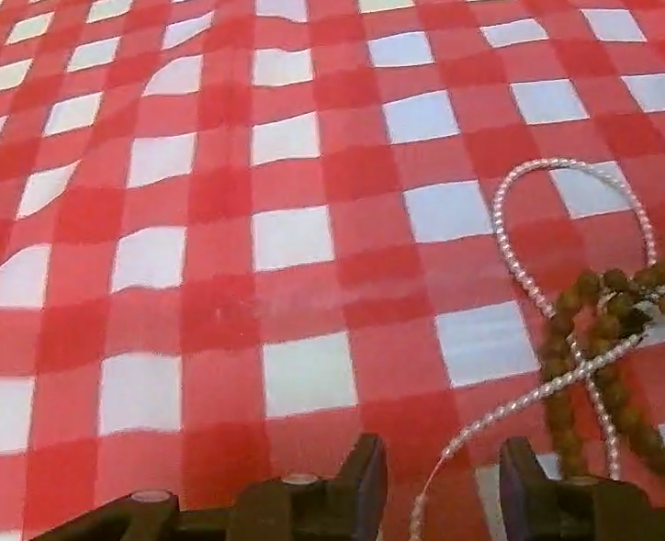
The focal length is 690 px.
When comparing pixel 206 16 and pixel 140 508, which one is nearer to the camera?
pixel 140 508

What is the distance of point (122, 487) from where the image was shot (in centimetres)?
18.6

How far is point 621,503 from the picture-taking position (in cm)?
8.5

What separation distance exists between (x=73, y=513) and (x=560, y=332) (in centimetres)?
15.7

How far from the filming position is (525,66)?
0.289 metres

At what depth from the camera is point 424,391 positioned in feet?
0.640

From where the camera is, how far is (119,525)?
0.289ft

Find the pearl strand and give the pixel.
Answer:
(512, 406)

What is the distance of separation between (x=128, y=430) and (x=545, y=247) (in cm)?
14.8

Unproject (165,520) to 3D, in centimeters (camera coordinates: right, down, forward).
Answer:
(-2.4, 3.4, 8.8)

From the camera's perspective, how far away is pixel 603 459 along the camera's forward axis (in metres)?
0.172

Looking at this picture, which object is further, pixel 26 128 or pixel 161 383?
pixel 26 128

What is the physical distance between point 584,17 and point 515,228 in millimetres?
153

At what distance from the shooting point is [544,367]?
19.5cm

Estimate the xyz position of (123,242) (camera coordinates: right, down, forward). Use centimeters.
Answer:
(-7.8, -1.0, 24.7)

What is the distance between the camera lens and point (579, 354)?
0.641 ft

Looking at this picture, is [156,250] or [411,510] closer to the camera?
[411,510]

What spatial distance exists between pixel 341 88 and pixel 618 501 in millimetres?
238
